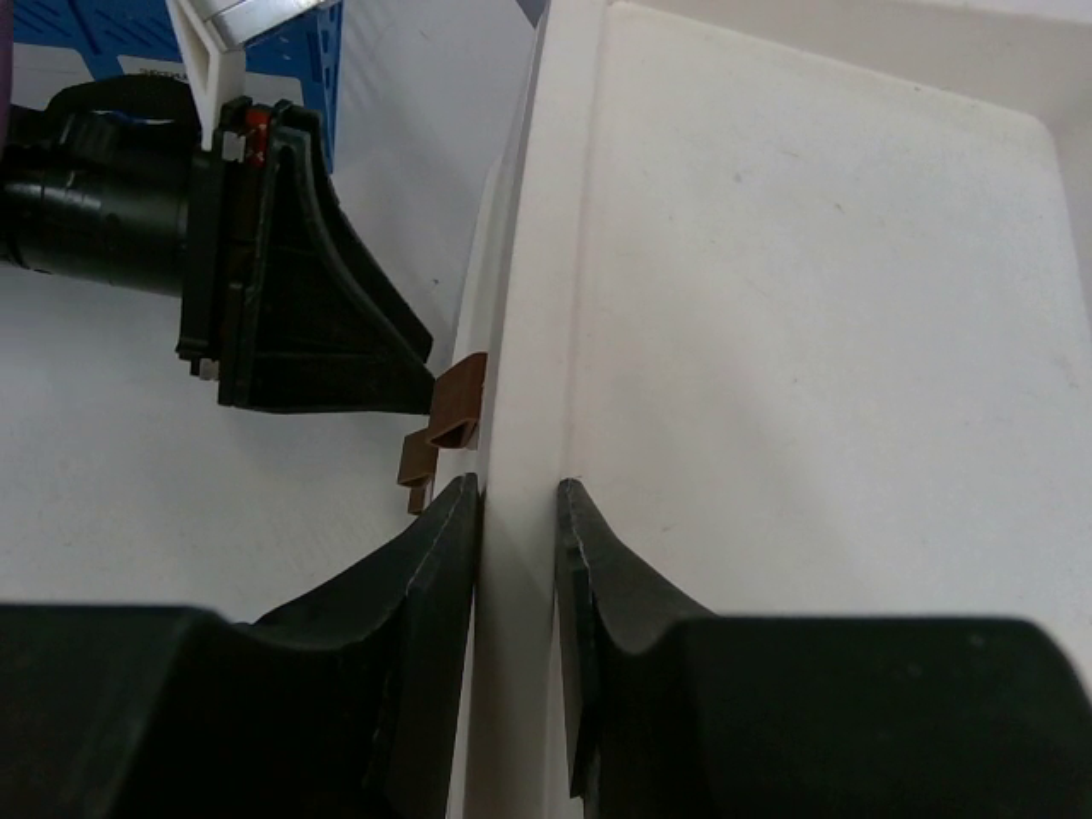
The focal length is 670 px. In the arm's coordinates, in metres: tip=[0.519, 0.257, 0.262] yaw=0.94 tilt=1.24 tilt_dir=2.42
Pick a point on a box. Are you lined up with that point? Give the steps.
Box: at (70, 41)
Where the gripper would land if lowered vertically: (518, 493)
Error right in the image: about -0.194 m
Error up in the image: about 0.243 m
Image right, in the arm's axes = (cos(yaw), sin(yaw)) = (cos(0.94), sin(0.94)) = (0.590, 0.808)
Image up, in the arm's axes = (-sin(yaw), cos(yaw)) = (-0.808, 0.590)
Move = error right * image right + error up * image up = -0.194 * (0.590, 0.808) + 0.243 * (-0.808, 0.590) = (-0.311, -0.013) m
Target = tip + move = (0.519, 0.257) + (-0.311, -0.013) = (0.208, 0.244) m
Distance to move = sqrt((-0.311)^2 + (-0.013)^2) = 0.311 m
Lined up (within 0.02 m)? 0.311 >= 0.02, so no
